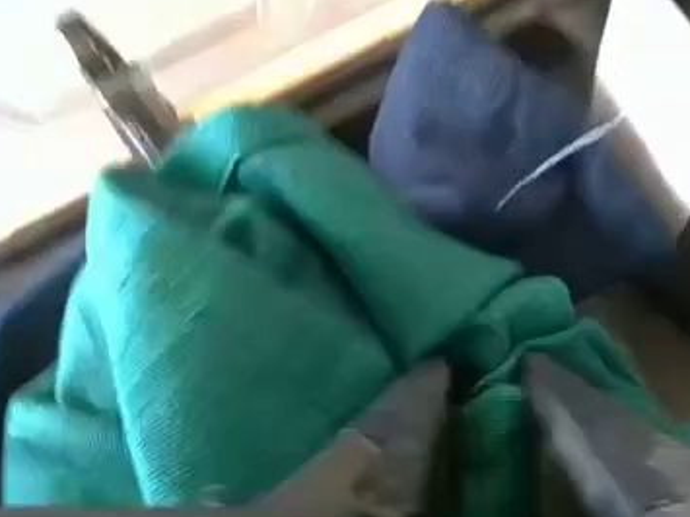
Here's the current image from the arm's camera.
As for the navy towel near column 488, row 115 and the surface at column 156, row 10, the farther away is the surface at column 156, row 10.
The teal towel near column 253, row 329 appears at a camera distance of 10 cm.
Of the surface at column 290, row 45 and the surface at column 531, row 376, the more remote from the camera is the surface at column 290, row 45.
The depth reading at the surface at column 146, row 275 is 11 cm.
